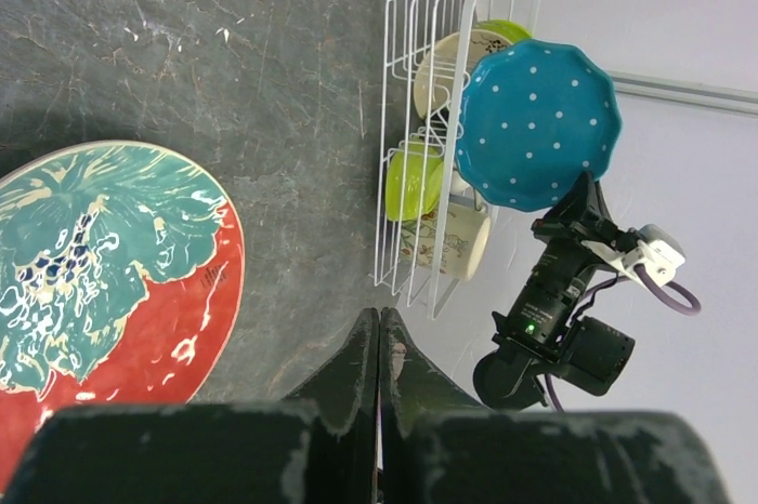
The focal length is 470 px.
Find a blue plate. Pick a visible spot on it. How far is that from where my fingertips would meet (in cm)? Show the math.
Where the fingertips would meet: pixel (378, 320), depth: about 14.9 cm
Blue plate: pixel (538, 105), depth: about 54.6 cm
Forward = object depth - fingertip depth = 54.6 - 14.9 = 39.7 cm
Right of the fingertips: about 18.2 cm
Down from the fingertips: about -20.1 cm
Straight-line distance = sqrt(forward^2 + right^2 + down^2) = sqrt(39.7^2 + 18.2^2 + (-20.1)^2) = 48.1 cm
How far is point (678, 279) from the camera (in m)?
0.768
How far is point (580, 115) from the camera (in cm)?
52.9
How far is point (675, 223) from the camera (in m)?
0.785
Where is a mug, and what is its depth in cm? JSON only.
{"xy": [468, 224], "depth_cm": 63.6}
